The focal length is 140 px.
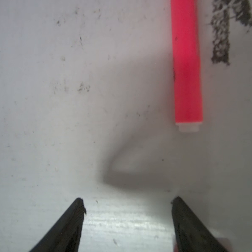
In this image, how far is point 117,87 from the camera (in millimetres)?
105

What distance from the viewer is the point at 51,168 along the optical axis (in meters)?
0.124

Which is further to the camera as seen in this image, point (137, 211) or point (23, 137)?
point (23, 137)

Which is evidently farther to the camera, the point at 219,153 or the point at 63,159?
the point at 63,159

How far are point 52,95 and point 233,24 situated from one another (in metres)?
0.137

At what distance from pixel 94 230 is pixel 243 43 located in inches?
6.37

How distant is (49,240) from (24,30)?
0.500 ft

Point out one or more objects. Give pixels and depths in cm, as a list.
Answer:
- pink pen (186, 65): 7.9 cm

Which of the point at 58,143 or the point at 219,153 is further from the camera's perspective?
the point at 58,143

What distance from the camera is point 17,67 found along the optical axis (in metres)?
0.130

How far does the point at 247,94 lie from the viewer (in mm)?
83

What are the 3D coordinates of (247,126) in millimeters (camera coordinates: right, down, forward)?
(73, 0, 83)

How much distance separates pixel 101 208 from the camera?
11.5cm

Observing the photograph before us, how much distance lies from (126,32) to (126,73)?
0.090 ft

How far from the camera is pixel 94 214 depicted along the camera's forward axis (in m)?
0.117

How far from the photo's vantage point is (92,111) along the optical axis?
111 millimetres

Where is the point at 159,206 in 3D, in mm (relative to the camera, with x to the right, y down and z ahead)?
(24, 53, 101)

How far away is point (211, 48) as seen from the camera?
8.7 centimetres
